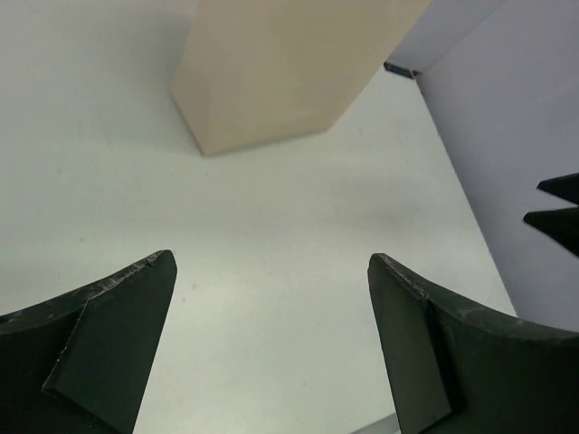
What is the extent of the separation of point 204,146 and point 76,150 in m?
0.145

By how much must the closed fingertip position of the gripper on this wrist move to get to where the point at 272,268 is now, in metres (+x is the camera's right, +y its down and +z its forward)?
(-0.007, 0.046, 0.312)

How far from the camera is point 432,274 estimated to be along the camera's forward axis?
0.624 meters

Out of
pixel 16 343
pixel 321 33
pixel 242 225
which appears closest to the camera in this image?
pixel 16 343

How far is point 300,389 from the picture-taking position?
0.417m

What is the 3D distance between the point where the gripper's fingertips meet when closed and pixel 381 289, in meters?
0.046

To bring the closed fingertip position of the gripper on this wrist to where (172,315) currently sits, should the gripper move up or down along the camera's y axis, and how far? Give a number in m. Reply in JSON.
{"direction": "down", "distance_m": 0.084}

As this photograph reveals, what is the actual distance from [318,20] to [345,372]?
1.331 feet

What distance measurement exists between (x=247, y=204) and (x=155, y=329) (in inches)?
14.11

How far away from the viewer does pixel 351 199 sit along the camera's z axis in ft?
1.943

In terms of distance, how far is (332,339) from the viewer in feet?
1.527

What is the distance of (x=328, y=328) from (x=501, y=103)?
0.657 metres

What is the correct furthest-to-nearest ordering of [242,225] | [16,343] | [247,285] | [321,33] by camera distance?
[242,225] > [247,285] > [321,33] > [16,343]

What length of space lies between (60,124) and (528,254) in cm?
86.1

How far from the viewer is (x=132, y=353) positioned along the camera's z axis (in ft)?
0.361

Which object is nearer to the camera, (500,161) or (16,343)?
(16,343)

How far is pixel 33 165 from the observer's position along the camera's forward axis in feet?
1.197

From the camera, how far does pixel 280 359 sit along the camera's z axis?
1.373ft

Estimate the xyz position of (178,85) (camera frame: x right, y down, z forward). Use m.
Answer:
(-0.136, -0.177, 0.464)

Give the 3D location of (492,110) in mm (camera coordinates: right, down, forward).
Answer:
(472, -247, 791)

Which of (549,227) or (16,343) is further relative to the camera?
(549,227)

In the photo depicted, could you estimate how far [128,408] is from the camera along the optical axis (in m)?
0.108

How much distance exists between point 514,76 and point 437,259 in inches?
17.73

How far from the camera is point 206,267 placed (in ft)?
1.372

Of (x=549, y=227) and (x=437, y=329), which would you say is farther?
(x=549, y=227)

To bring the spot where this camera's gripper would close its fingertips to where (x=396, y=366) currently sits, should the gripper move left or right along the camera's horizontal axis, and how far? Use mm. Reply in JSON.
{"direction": "right", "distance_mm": 42}

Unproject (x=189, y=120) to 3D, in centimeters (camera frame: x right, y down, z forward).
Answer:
(-12.2, -13.1, 46.4)
